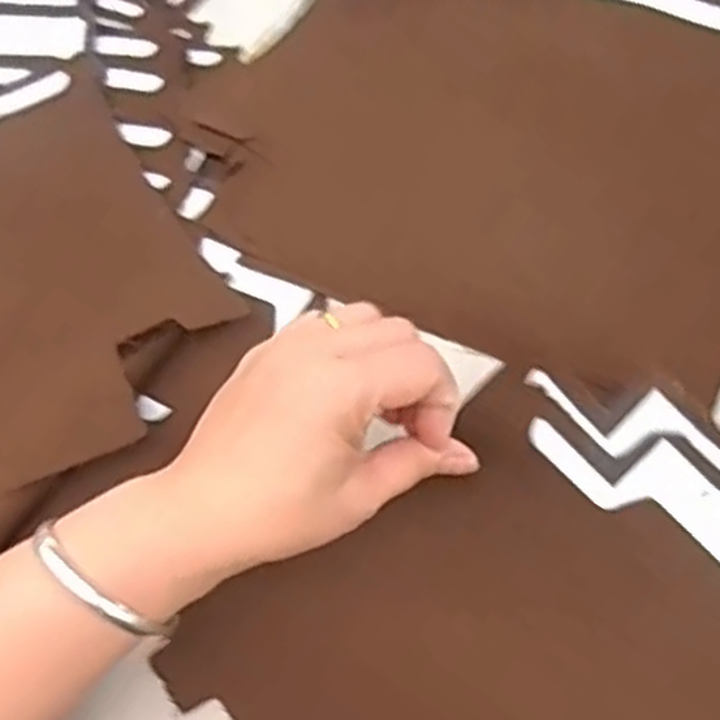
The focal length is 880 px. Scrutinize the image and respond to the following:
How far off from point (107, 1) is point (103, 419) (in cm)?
27.7

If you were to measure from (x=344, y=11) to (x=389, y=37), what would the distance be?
0.127 ft

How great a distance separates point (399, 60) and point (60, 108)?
7.63 inches

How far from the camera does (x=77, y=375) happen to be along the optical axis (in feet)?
1.433

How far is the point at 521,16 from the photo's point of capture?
1.839ft

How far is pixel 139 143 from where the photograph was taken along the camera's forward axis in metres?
0.529

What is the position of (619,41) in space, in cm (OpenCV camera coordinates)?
(15.6, -18.9, 53.6)

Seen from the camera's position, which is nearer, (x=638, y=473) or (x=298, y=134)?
(x=638, y=473)

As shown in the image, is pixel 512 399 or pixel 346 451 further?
pixel 512 399

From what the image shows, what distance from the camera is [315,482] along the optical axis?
31.6cm

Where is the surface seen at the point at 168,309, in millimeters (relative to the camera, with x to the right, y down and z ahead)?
(-92, -23, 460)

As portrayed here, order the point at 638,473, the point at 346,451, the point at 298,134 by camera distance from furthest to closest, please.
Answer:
the point at 298,134 → the point at 638,473 → the point at 346,451

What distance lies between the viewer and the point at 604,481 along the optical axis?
376 millimetres

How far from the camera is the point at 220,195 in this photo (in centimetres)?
51.2

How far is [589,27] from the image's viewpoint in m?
0.548

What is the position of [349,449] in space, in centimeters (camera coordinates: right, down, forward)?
(-0.3, 3.3, 31.8)

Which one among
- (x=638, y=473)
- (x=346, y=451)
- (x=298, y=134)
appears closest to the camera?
(x=346, y=451)

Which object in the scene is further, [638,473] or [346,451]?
[638,473]

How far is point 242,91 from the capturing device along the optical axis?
1.829 ft

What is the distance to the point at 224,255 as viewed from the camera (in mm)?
486

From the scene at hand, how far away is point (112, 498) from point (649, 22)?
422 millimetres

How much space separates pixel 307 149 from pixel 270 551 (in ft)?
0.907

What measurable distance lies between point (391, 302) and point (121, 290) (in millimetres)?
134
